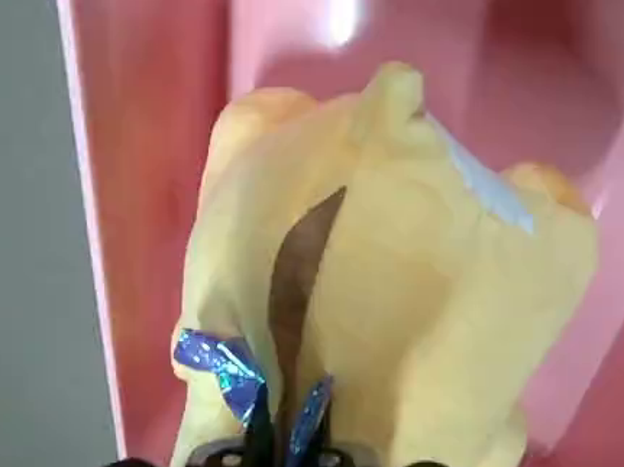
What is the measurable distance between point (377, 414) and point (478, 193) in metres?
0.060

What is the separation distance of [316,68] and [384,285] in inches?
5.78

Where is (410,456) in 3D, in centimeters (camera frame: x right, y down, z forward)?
(2.5, 5.7, 14.2)

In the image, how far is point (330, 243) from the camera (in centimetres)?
13.7

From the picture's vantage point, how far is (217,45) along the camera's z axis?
244 millimetres

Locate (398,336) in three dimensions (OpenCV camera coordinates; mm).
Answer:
(21, 25, 137)

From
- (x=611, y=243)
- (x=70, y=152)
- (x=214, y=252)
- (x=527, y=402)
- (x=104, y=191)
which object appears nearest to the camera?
(x=214, y=252)

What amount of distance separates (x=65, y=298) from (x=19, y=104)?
0.130m

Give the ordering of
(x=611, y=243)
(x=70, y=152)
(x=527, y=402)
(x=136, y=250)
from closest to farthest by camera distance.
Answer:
(x=136, y=250) → (x=611, y=243) → (x=70, y=152) → (x=527, y=402)

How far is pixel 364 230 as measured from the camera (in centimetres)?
13.3

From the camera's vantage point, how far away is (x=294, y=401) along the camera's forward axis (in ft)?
0.460

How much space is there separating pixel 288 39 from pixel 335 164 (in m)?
0.130

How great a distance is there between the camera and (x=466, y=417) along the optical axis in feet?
0.464

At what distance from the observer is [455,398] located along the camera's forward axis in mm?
139

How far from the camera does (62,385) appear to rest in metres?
0.416

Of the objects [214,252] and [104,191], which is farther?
[104,191]

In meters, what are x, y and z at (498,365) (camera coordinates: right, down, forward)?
(0.046, 0.033, 0.137)

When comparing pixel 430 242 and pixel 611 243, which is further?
pixel 611 243

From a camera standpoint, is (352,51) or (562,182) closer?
(562,182)

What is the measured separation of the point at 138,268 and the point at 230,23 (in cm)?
11.3

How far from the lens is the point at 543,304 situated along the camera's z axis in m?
0.134

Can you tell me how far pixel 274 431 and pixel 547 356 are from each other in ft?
0.753

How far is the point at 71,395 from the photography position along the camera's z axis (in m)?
0.420
